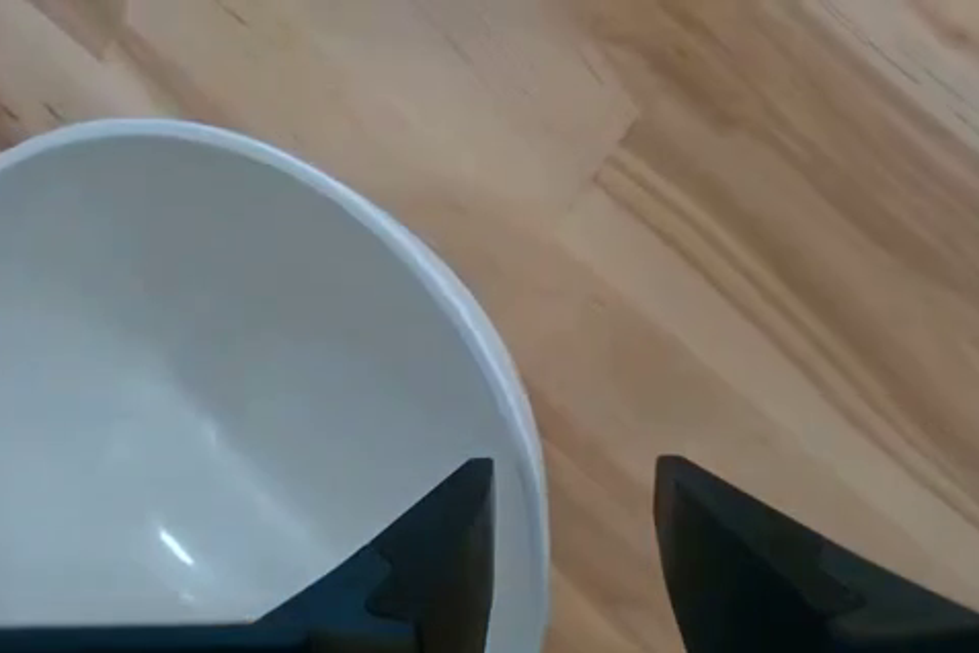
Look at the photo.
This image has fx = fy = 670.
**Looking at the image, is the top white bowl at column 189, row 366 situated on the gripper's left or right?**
left

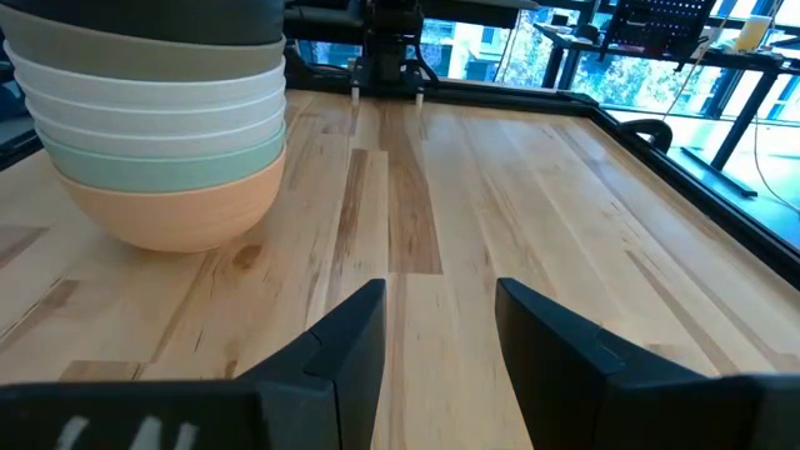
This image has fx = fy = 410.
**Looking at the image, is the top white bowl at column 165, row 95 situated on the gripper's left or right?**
left

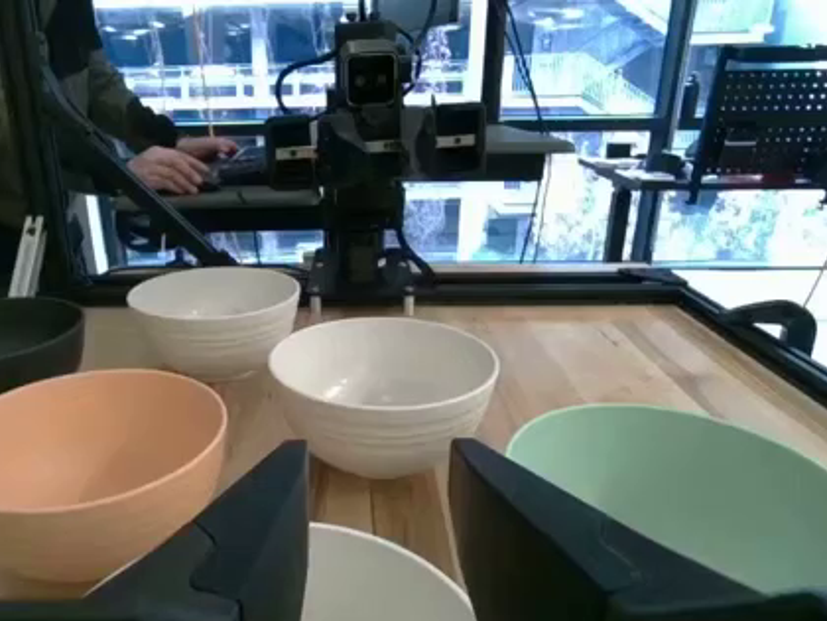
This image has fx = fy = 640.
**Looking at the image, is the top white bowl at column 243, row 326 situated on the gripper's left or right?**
left

